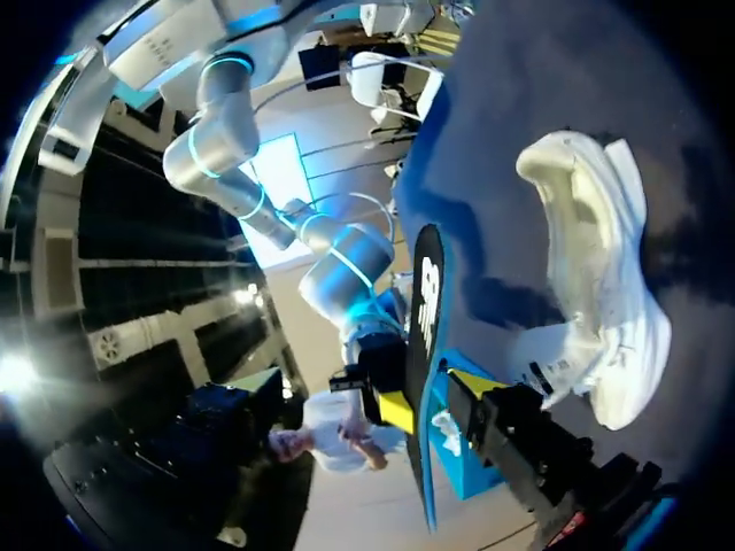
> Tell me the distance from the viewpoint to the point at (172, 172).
11.6 inches.
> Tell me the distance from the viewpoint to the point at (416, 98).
69.2 inches.
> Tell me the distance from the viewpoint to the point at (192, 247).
158.1 inches.
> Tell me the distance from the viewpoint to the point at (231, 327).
191.3 inches.
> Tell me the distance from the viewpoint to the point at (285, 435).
37.4 inches.
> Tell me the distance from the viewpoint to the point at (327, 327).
99.6 inches.
